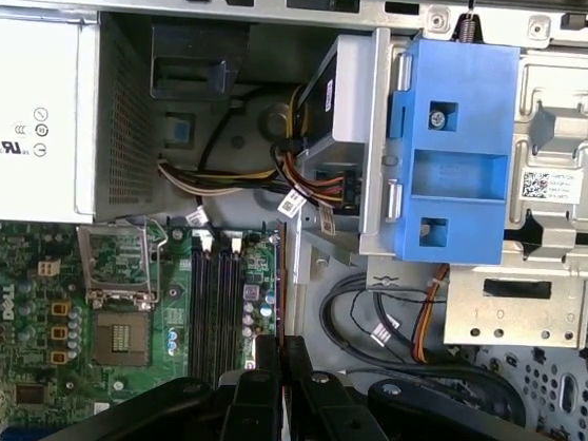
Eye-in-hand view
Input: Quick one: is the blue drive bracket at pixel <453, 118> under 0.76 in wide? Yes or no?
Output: no
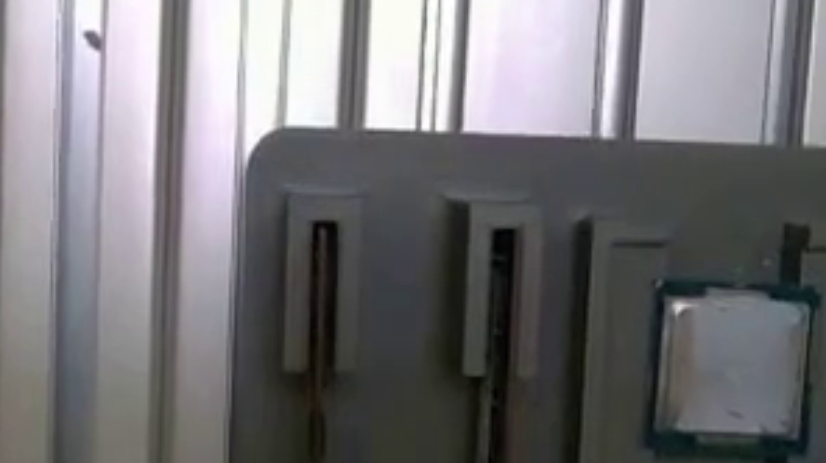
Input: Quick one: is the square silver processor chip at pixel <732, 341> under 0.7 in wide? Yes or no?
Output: no
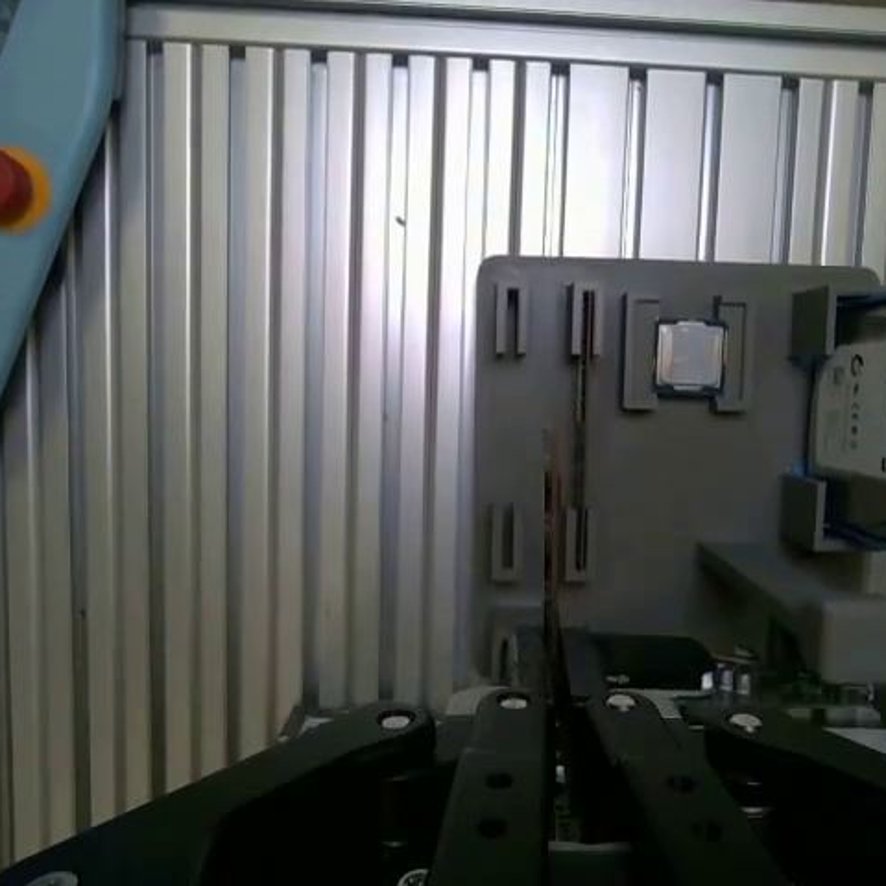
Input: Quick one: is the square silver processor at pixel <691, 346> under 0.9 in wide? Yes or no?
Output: no
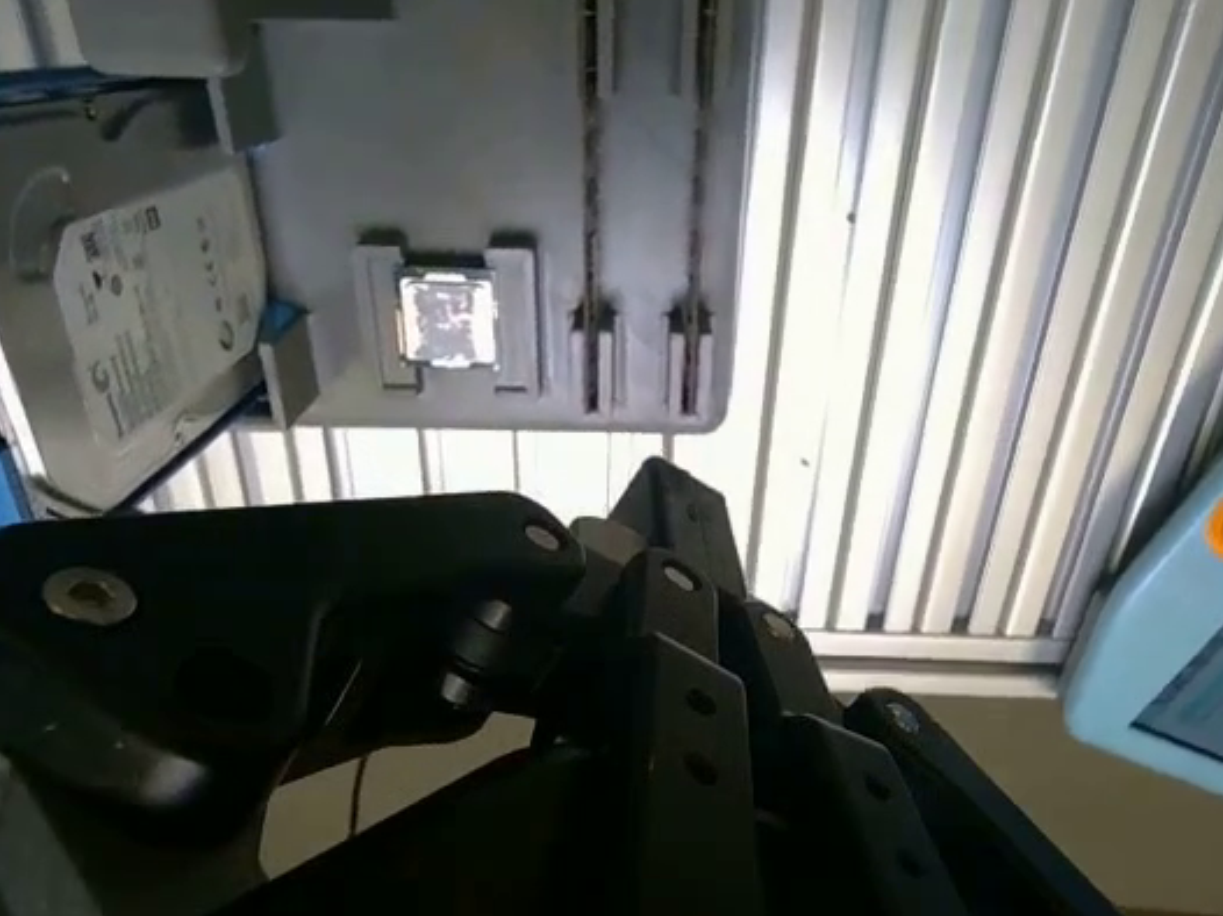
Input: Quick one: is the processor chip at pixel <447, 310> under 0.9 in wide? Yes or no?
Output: no
